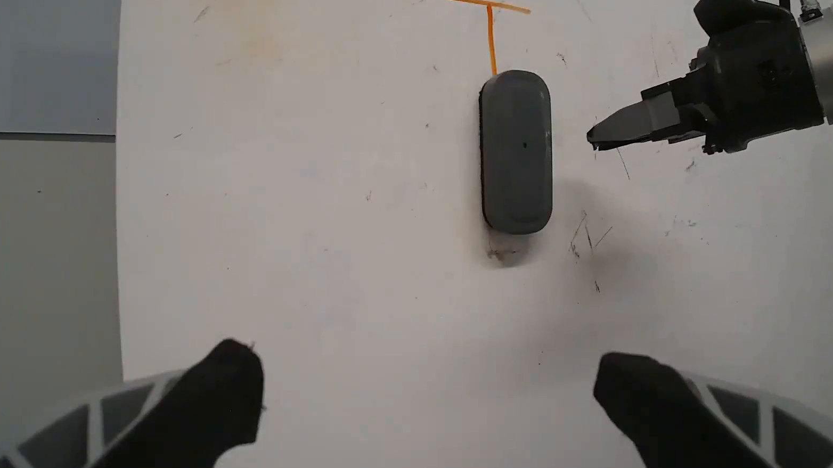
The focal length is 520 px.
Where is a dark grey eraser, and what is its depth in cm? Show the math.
Location: (514, 98)
Edge pixels: (513, 70), (518, 233)
Span in the image = √((518 - 513)² + (233 - 70)²) = 163 px
True span ≈ 12.4 cm
Depth = focal length · true span / span in the image = 520 · 12.4 / 163 = 39.6 cm
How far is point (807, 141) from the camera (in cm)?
68.8
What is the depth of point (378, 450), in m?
0.372
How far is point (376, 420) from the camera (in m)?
0.369
